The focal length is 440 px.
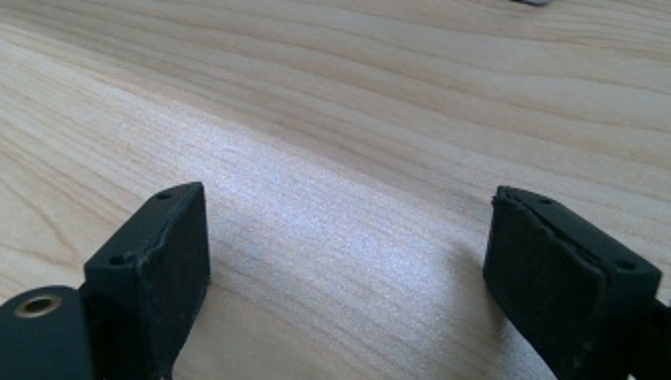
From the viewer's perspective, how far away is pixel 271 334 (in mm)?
98

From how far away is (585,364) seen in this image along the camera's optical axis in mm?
67

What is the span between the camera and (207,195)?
4.59 inches

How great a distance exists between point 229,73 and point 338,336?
8.6cm

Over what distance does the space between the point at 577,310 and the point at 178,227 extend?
0.066m

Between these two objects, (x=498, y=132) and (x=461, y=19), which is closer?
(x=498, y=132)

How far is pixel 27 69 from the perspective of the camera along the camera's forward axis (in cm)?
13.3

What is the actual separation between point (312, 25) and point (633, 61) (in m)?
0.105

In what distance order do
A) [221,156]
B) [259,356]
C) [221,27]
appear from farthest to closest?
[221,27] → [221,156] → [259,356]

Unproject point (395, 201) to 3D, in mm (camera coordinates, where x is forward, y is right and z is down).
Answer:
(117, 16, 3)

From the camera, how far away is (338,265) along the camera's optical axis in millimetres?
107

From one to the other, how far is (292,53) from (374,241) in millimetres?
69

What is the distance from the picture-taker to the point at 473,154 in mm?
126

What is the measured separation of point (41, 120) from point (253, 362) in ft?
0.311

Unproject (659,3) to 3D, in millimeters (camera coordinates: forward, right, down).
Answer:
(162, 114, -66)

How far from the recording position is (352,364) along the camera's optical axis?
0.096 meters

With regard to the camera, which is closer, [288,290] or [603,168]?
[288,290]

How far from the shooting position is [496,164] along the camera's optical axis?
0.124 meters

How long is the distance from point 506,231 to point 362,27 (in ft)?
0.300

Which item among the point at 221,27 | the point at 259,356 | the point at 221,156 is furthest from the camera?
the point at 221,27

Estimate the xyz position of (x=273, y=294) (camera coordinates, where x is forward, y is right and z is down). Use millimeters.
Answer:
(103, -15, 25)

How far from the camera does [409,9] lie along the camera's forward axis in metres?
0.154
